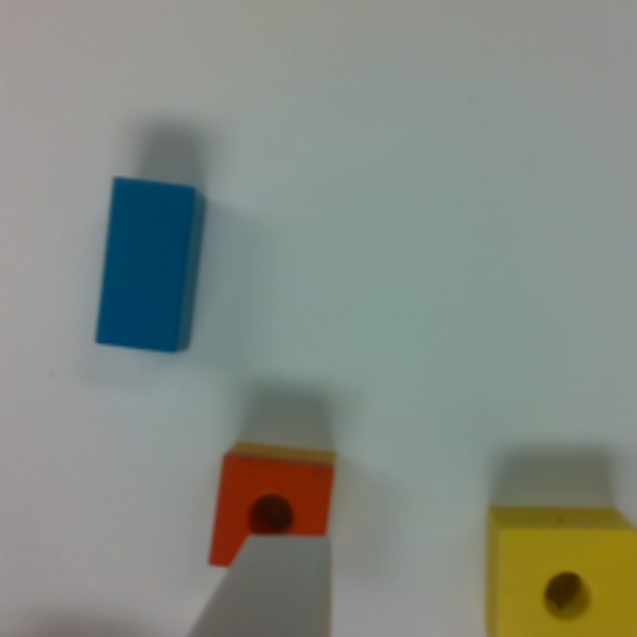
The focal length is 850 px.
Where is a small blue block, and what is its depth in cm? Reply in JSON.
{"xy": [155, 227], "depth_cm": 30.6}
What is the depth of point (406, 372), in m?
0.334
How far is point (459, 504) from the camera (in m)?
0.336
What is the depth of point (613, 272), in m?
0.333
